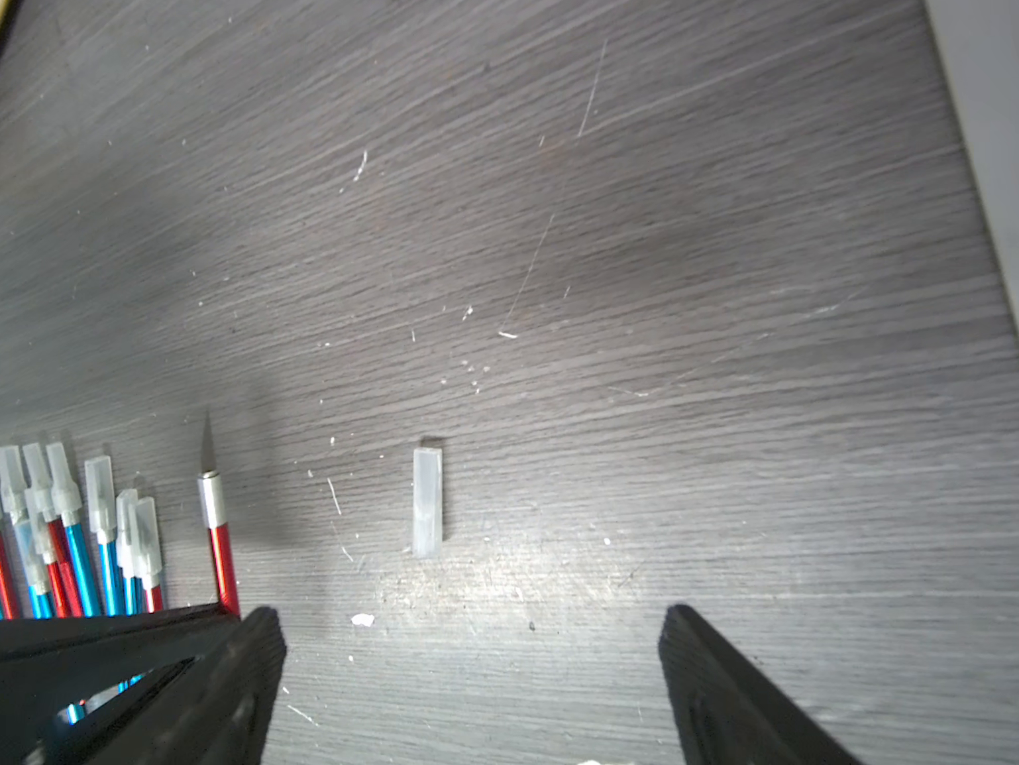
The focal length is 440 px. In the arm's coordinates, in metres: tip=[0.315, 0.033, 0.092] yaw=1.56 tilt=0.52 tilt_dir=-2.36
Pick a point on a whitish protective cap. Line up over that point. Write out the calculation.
Whitish protective cap: at (98, 467)
Spot straight below the gripper: (565, 494)
Error right in the image ~ -0.285 m
Error up in the image ~ -0.023 m (measured parallel to the ground, though from here the point appears above the landing spot)
Image right, in the arm's axes = (cos(yaw), sin(yaw)) = (cos(1.56), sin(1.56)) = (0.011, 1.000)
Image up, in the arm's axes = (-sin(yaw), cos(yaw)) = (-1.000, 0.011)
Move = error right * image right + error up * image up = -0.285 * (0.011, 1.000) + (-0.023) * (-1.000, 0.011) = (0.020, -0.285) m
Goal = tip + move = (0.315, 0.033) + (0.020, -0.285) = (0.335, -0.252) m
Length of the move = sqrt(0.020**2 + (-0.285)**2) = 0.286 m
Lined up before moving (within 0.02 m)? 0.286 >= 0.02, so no
